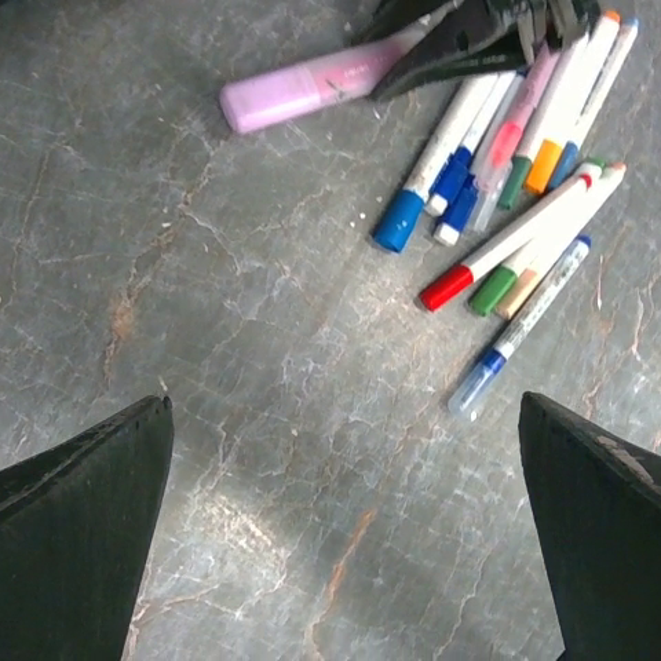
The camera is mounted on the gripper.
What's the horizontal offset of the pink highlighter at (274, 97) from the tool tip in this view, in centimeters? 3.3 cm left, more or less.
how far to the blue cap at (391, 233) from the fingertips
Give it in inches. I'd put it at 7.1 in.
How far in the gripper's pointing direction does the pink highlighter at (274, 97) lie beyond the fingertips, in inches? About 7.3 in, forward only.
